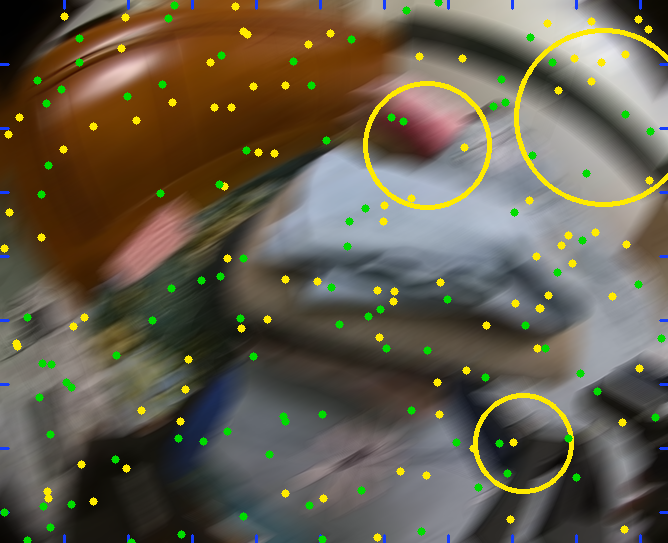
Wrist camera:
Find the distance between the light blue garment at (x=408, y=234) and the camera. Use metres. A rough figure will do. 0.16 metres
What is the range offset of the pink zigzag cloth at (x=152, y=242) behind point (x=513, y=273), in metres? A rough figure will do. 0.33 metres
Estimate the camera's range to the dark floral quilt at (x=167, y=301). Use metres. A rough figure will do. 0.42 metres
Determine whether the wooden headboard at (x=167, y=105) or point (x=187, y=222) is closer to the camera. the wooden headboard at (x=167, y=105)
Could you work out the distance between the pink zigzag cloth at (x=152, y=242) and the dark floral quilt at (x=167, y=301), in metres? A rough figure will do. 0.17 metres
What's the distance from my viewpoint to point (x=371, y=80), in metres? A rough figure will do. 0.92 metres
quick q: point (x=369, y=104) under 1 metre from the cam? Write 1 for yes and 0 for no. 1
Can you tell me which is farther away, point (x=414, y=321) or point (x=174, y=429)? point (x=414, y=321)
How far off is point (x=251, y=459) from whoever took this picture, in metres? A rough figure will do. 0.27 metres
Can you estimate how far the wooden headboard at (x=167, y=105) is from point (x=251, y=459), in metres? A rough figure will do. 0.67 metres
